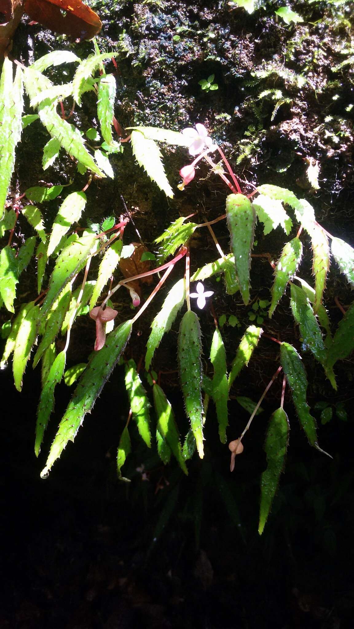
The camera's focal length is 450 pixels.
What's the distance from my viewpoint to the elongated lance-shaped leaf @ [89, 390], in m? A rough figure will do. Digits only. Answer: 0.18
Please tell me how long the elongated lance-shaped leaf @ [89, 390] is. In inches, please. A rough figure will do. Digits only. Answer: 3
